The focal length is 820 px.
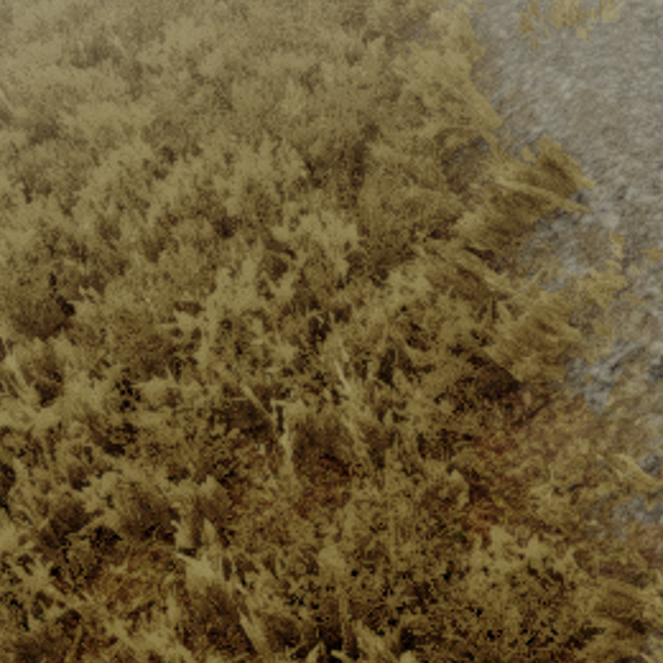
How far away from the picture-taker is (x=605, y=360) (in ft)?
11.8

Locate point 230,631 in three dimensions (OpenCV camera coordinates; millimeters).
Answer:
(-407, 1220, 3267)

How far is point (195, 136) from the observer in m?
6.14

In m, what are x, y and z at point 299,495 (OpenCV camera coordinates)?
(-0.14, 0.75, 3.68)

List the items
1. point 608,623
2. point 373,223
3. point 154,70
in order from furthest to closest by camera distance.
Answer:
point 154,70
point 373,223
point 608,623

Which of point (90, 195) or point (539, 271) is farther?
point (90, 195)

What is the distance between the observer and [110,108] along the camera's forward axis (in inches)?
223

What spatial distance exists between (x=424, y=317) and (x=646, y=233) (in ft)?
3.72

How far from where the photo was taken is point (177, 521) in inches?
143

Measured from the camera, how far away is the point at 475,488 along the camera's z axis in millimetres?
3538

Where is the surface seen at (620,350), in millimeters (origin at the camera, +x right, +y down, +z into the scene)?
(1269, 90, 3571)

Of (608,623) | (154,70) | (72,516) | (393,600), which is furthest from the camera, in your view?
(154,70)

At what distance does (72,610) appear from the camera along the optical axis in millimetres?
3457

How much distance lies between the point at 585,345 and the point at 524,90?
2302 mm

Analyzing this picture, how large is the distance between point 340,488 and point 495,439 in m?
0.74

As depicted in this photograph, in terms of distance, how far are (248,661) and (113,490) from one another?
3.16 ft

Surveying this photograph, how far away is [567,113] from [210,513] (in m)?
3.14

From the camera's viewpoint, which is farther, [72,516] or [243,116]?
[243,116]

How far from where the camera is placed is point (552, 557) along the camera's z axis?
314 centimetres

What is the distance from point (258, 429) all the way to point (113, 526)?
87 centimetres

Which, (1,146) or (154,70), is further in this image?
(154,70)

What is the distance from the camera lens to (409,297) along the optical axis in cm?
408

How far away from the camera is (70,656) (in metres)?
3.31
